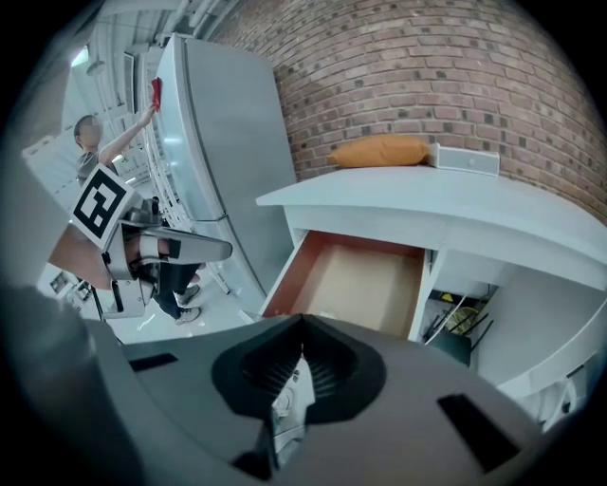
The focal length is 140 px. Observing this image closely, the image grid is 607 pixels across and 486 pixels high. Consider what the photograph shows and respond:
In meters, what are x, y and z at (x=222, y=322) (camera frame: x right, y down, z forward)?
(-0.633, 0.589, 0.906)

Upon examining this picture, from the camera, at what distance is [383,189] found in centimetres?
20.4

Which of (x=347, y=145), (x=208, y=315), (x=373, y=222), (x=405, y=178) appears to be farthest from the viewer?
(x=208, y=315)

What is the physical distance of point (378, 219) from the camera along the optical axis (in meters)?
0.211

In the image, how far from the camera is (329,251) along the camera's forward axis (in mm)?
441

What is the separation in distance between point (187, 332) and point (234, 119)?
1.536 m

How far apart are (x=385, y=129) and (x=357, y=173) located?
357 mm

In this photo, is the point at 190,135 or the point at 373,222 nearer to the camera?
the point at 373,222

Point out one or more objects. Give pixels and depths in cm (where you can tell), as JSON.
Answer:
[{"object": "tall grey fridge", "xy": [219, 152], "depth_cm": 43.7}, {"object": "flat white box", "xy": [467, 159]}]

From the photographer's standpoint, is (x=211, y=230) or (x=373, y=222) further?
(x=211, y=230)

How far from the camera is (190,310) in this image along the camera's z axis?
940 millimetres

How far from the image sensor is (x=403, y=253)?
1.058 feet

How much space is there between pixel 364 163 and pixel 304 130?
1.472ft

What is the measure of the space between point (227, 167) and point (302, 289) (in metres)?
0.527

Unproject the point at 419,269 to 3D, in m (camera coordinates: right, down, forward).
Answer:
(0.239, 0.053, 0.254)

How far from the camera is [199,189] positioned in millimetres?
433

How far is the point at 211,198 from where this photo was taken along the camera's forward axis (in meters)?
0.454

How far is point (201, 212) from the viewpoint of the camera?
0.532 m
